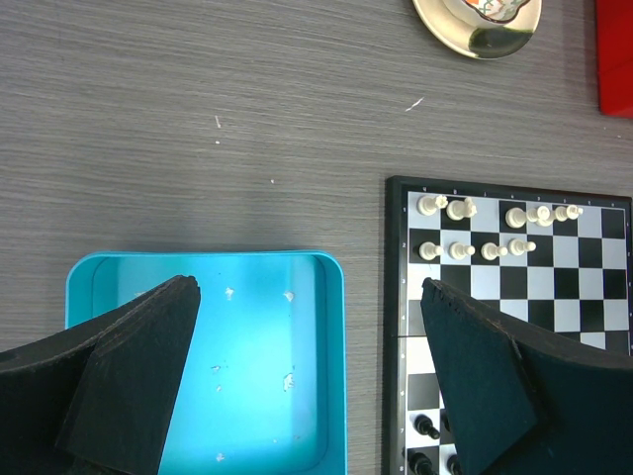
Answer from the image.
[request] Where, left or right, would the chessboard at x=568, y=287 be in a top-bottom flipped copy of the picture?
[reply] Right
[request] Which way should the chessboard at x=568, y=287 be pushed to move it toward the nearest side edge of the photo, right or left?
[reply] Right
[request] If the gripper must avoid moving toward the small cream plastic pawn at x=491, y=251, should it shift left or right in the camera image?
[reply] Left
